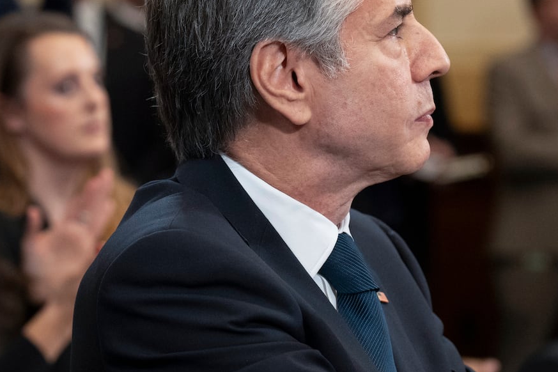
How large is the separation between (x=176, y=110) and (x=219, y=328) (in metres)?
0.61

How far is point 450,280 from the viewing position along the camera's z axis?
39.1 ft

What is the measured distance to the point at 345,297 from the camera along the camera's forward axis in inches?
112

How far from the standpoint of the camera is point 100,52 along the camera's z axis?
31.4 ft

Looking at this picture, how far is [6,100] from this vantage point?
20.6ft

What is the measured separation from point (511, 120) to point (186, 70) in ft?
22.9

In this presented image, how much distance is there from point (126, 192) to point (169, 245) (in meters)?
3.72

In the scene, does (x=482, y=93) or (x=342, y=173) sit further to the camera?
(x=482, y=93)

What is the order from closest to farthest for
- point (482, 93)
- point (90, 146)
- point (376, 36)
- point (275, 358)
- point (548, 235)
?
point (275, 358)
point (376, 36)
point (90, 146)
point (548, 235)
point (482, 93)

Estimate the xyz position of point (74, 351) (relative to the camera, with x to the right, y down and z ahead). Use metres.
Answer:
(-0.21, 0.17, 2.68)

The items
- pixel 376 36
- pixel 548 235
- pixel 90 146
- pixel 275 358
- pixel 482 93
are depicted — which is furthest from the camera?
pixel 482 93

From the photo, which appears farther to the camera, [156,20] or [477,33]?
[477,33]

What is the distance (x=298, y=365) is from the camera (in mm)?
2397

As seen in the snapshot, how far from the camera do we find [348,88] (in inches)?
112

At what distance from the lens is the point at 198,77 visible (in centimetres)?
290

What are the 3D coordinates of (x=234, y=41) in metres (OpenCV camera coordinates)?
(-0.05, -0.16, 2.83)

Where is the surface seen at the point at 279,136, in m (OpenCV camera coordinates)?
(0.00, -0.06, 2.90)

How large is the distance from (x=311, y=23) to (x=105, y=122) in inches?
133

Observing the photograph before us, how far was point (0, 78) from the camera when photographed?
6294 mm

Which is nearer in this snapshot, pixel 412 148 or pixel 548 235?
pixel 412 148

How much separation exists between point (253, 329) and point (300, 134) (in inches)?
19.3

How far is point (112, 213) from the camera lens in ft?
18.9

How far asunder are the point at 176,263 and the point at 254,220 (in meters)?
0.28
